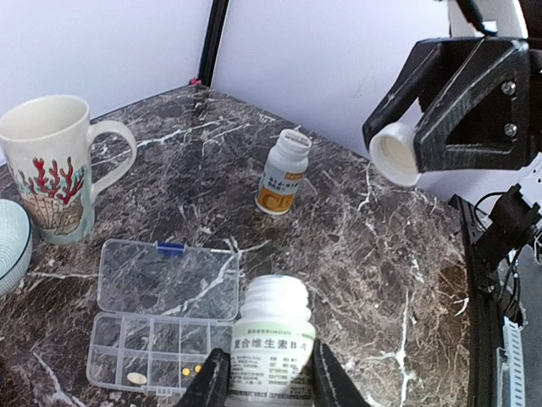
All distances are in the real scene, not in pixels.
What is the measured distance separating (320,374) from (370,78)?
25.17 inches

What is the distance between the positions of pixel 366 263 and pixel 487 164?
27.5 cm

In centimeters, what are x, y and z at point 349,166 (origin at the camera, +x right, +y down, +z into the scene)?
(16.7, -7.5, 55.0)

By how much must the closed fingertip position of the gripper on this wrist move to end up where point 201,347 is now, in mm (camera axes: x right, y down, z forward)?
(-57, 71, 140)

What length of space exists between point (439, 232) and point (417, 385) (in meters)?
0.307

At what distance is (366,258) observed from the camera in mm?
369

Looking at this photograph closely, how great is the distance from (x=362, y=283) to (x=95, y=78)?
55.9 cm

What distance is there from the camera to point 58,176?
20.8 centimetres

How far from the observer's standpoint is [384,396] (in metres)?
0.227

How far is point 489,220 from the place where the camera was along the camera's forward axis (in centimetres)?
54.5

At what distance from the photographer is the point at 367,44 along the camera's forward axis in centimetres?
53.9

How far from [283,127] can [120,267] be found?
0.445 meters

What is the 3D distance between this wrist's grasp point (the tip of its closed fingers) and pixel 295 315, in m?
0.020

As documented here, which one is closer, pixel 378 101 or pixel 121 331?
pixel 121 331

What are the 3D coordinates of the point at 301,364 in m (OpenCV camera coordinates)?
(0.011, 0.048, 0.078)

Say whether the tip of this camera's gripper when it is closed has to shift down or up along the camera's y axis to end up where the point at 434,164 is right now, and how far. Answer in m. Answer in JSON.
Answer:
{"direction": "up", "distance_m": 0.070}

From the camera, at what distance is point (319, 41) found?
1.918ft

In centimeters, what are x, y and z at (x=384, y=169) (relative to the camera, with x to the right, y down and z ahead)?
(5.4, -1.6, 12.2)

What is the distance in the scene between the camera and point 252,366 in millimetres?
77

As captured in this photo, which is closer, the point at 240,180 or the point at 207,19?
the point at 240,180

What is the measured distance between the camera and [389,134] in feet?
0.346

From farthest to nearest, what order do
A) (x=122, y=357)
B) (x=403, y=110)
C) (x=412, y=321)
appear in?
(x=412, y=321)
(x=122, y=357)
(x=403, y=110)

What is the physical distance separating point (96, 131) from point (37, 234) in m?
0.149

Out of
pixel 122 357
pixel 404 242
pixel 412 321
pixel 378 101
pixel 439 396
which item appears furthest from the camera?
pixel 378 101

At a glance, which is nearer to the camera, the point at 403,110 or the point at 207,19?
the point at 403,110

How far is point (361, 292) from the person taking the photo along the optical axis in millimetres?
323

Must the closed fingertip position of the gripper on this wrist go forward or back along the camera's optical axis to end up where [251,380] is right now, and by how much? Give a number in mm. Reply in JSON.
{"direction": "back", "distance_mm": 18}
